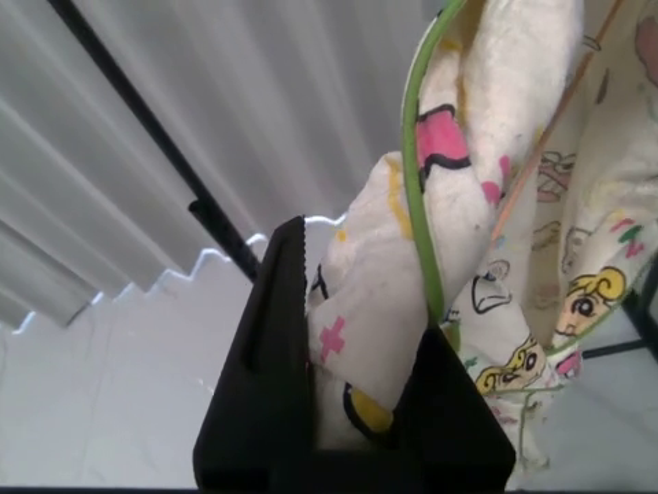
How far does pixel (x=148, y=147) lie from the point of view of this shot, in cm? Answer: About 124.4 cm
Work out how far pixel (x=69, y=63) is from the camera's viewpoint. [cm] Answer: About 102.3 cm
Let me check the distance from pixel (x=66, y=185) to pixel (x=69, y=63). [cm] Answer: About 39.5 cm
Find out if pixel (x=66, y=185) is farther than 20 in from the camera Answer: Yep
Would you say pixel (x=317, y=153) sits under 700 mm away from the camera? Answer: Nope
